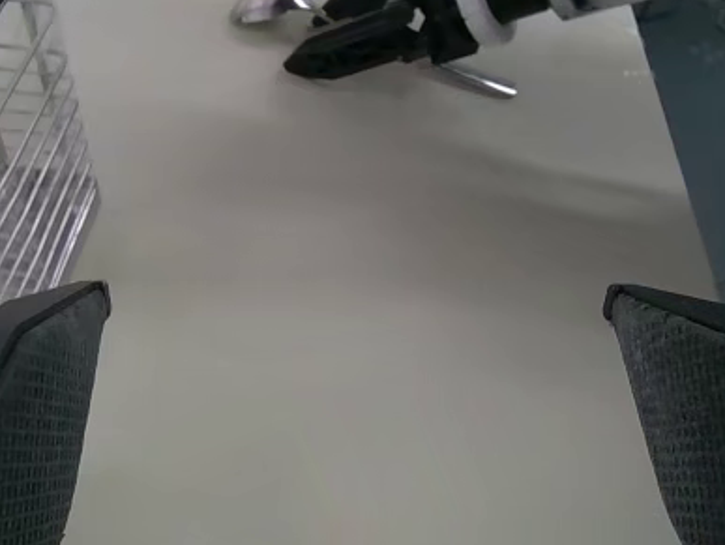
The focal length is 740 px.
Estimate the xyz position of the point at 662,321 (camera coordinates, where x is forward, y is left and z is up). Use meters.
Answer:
(0.094, -0.036, -0.006)

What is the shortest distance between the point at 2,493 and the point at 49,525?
0.57 inches

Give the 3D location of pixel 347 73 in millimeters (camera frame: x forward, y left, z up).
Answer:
(405, 9, 109)

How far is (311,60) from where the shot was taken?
40.2 cm

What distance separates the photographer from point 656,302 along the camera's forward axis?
3.84 inches

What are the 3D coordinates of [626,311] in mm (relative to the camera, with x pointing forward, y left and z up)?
(104, -36, -5)

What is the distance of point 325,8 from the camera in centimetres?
41.2

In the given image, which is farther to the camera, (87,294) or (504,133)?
(504,133)

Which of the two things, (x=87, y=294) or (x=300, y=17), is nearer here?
(x=87, y=294)

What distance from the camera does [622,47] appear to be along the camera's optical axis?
1.534ft

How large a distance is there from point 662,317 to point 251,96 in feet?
1.14

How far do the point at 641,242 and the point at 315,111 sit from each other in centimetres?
17.9

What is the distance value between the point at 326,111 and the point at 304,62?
0.03 metres

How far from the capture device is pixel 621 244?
1.197 feet

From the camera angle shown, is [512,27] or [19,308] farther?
[512,27]

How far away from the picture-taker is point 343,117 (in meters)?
0.41

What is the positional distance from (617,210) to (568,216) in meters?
0.03

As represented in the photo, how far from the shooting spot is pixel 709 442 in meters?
0.08

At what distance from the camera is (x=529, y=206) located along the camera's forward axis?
0.38 m

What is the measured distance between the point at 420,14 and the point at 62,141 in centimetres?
19.3

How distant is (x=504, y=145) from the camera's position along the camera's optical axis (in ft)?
1.32
